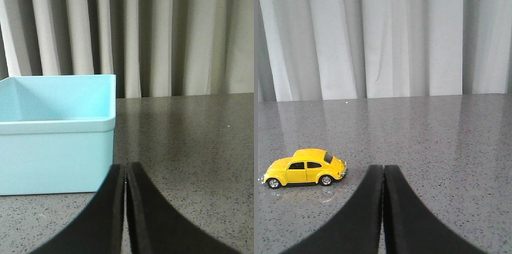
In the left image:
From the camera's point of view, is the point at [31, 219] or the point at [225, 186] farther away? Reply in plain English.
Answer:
Farther: the point at [225, 186]
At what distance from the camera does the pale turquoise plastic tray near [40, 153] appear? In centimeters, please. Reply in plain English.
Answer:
About 30.5 centimeters from the camera.
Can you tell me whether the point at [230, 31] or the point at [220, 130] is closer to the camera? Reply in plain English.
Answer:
Pretty sure it's the point at [220, 130].
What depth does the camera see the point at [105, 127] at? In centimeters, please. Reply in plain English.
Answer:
The camera is 29.3 centimeters from the point at [105, 127].
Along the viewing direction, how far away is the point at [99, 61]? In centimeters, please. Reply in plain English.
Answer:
The depth is 75.5 centimeters.
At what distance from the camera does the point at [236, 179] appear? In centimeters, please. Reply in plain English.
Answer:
About 35.8 centimeters.
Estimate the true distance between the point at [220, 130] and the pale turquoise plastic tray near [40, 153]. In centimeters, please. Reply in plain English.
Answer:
Just about 36.0 centimeters.
